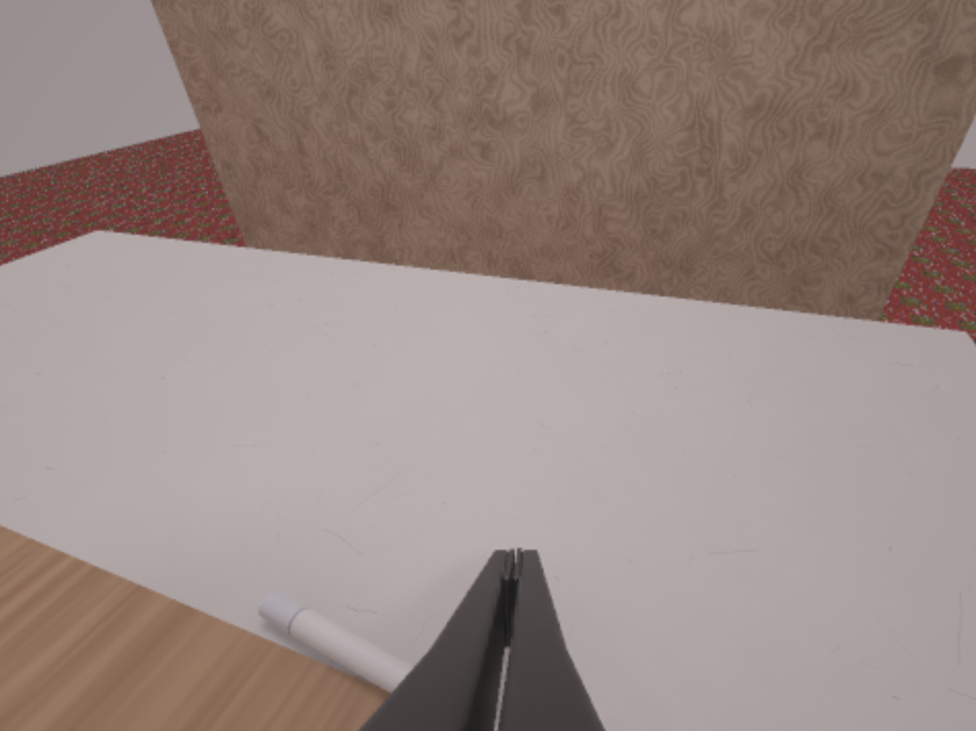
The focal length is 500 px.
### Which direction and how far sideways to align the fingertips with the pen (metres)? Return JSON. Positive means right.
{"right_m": -0.029}

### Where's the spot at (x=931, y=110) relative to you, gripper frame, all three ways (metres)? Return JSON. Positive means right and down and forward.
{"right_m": 0.244, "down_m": -0.219, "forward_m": 0.187}

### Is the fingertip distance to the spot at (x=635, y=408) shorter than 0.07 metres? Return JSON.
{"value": false}

